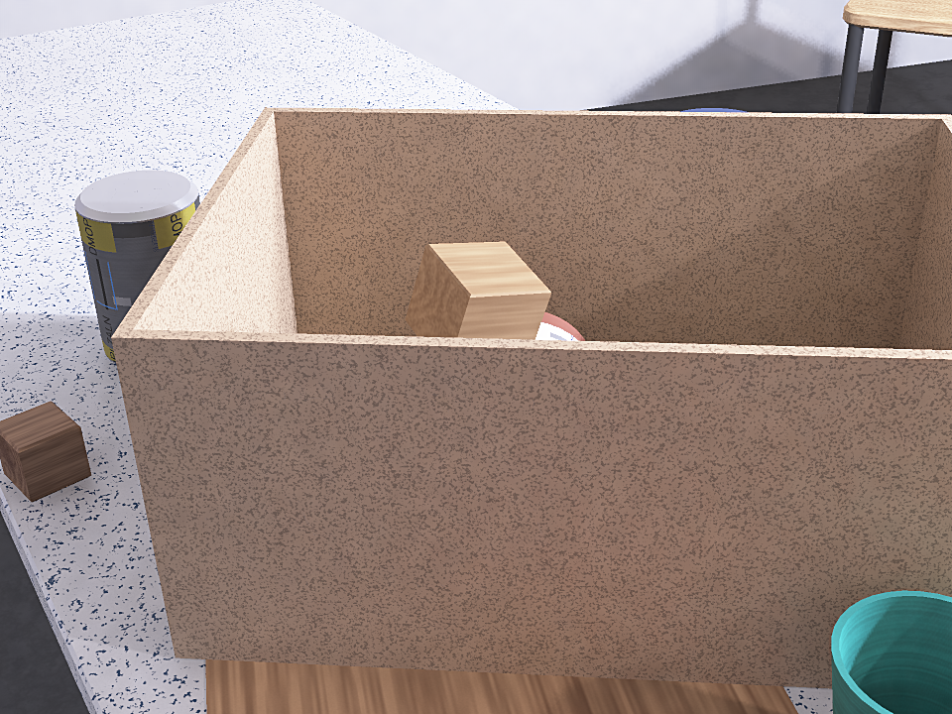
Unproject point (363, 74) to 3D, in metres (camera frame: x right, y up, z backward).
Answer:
(-0.118, 0.297, -1.275)

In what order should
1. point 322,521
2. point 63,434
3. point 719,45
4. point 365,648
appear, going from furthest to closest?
point 719,45 > point 63,434 > point 365,648 > point 322,521

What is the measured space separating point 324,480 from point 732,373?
6.66 inches

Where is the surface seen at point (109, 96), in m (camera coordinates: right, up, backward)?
(-0.372, 0.264, -1.229)

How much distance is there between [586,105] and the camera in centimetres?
306.7

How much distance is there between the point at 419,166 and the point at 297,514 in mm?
260

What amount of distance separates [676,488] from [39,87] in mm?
996

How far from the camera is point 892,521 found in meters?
0.483

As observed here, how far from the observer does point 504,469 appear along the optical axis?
1.592ft

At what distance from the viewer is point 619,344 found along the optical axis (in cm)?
45.7

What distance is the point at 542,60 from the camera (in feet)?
9.737

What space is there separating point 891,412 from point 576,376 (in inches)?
4.69

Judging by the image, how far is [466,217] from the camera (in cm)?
70.8

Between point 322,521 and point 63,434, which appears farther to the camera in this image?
point 63,434

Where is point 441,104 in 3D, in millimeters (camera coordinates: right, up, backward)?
(-34, 248, -1192)

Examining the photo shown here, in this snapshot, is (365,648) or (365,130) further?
(365,130)

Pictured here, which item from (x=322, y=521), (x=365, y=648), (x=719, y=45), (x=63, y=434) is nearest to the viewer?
(x=322, y=521)

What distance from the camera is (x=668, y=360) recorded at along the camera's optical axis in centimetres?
45.3

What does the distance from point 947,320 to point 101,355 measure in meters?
0.515

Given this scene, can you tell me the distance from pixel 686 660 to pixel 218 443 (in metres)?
0.223

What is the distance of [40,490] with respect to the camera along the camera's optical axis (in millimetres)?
657

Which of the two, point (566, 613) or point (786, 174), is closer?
point (566, 613)

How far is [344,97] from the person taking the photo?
3.984 ft
